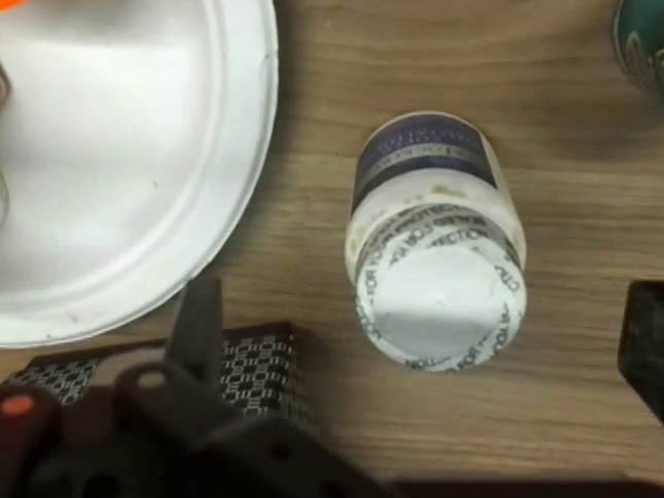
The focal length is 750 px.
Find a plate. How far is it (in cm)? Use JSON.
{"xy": [116, 95], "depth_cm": 25.6}
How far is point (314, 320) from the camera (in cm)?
28.1
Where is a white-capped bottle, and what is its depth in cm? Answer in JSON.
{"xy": [437, 239], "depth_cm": 16.6}
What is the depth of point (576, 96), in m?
0.236
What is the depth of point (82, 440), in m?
0.110
